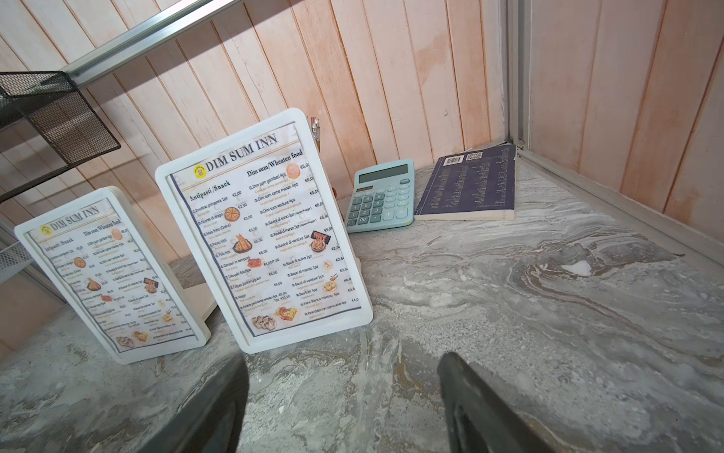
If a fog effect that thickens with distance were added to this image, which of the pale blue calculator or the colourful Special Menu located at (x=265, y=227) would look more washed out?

The pale blue calculator.

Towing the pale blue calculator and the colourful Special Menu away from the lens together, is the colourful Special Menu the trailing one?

Yes.

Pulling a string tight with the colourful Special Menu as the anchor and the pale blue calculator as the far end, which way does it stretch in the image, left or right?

Right.

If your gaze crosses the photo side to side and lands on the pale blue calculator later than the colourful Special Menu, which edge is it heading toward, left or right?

Right.

